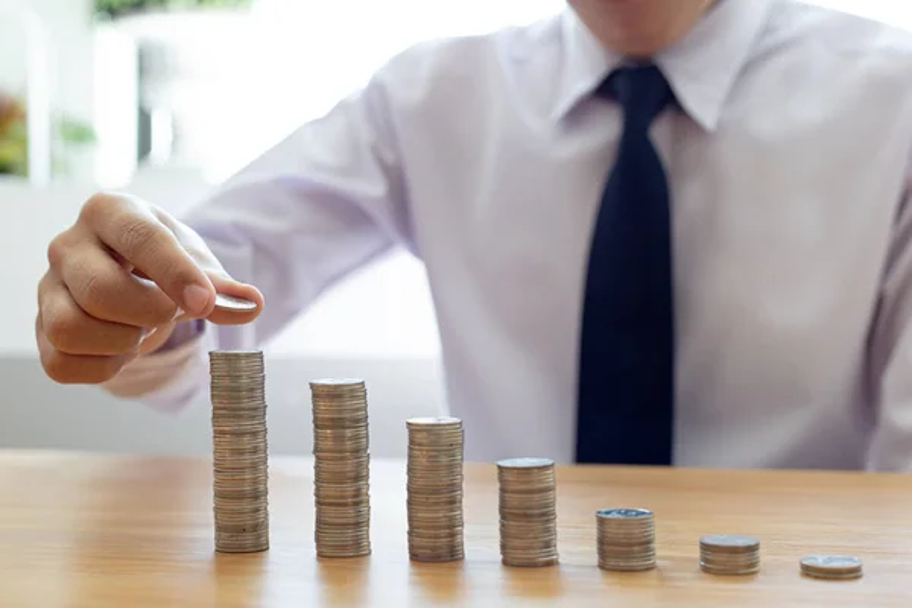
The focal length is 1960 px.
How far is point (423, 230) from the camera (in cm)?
143.7
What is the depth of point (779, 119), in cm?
136.5
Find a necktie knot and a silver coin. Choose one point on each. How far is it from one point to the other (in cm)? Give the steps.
Necktie knot: at (639, 91), depth ≈ 133.9 cm
Silver coin: at (526, 462), depth ≈ 91.2 cm
Difference across the image ≈ 23.8 cm
Depth difference = 133.9 − 91.2 = 42.7 cm
Distance = √(difference across the image² + depth difference²) = √(23.8² + 42.7²) = 48.9 cm
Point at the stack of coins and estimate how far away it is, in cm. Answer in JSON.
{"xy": [239, 452], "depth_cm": 93.1}
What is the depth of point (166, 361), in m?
1.28
